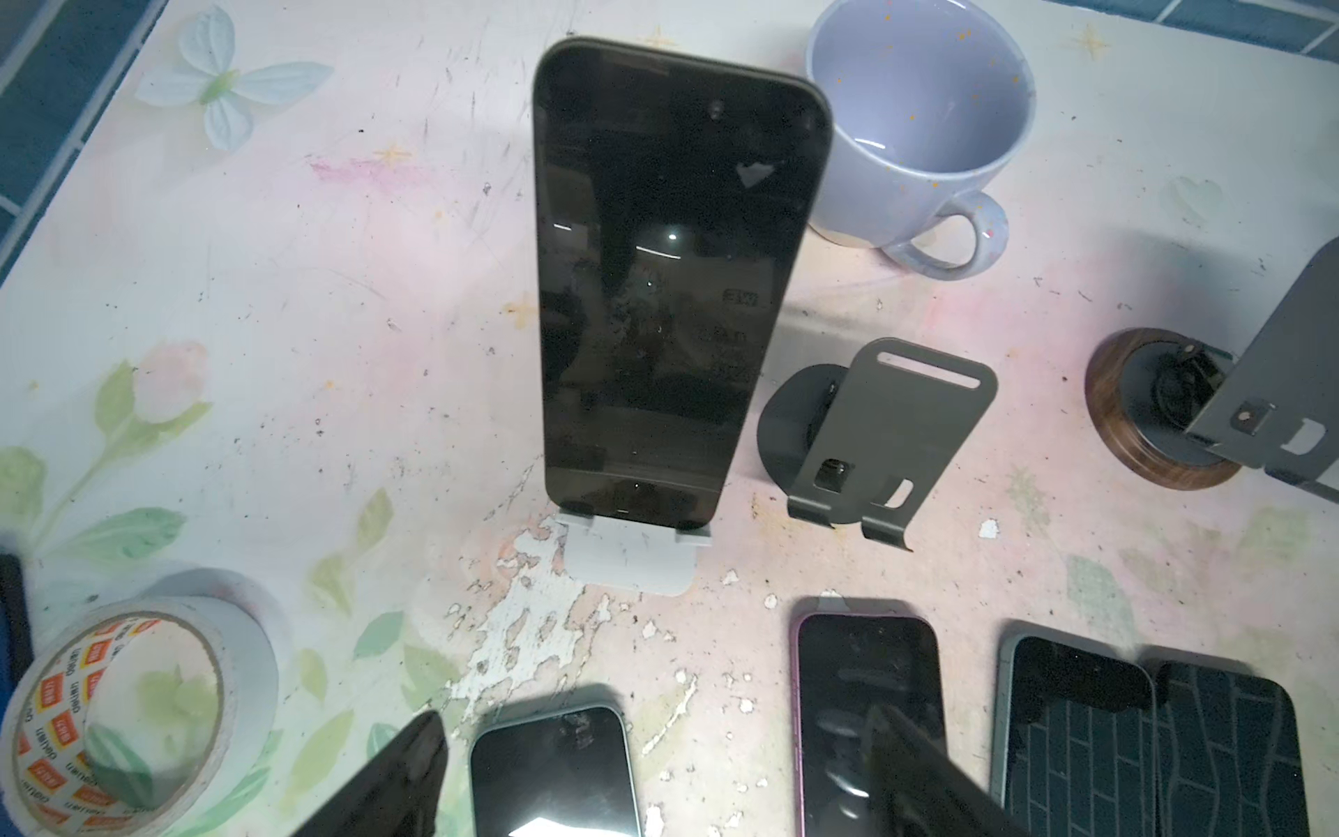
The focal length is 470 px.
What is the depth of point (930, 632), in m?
0.23
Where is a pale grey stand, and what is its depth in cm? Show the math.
Location: (626, 562)
Edges: (562, 549), (696, 562)
Span in the image = sqrt((696 - 562)**2 + (562 - 549)**2) = 135 px
True span ~ 6.8 cm
Distance from the camera = focal length * true span / span in the image = 470 * 6.8 / 135 = 23.7 cm
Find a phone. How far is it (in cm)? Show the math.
Location: (674, 290)
Edges: (603, 516), (692, 57)
Span in the image = sqrt((692 - 603)**2 + (516 - 57)**2) = 468 px
True span ~ 14.5 cm
Distance from the camera = focal length * true span / span in the image = 470 * 14.5 / 468 = 14.6 cm
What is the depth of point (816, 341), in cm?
28.0
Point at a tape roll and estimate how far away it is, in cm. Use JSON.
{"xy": [123, 724], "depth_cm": 21.6}
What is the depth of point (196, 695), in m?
0.22
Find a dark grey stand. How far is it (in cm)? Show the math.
Location: (884, 434)
Edges: (842, 524), (898, 338)
Span in the image = sqrt((898 - 842)**2 + (524 - 338)**2) = 194 px
True span ~ 8.5 cm
Distance from the camera = focal length * true span / span in the image = 470 * 8.5 / 194 = 20.6 cm
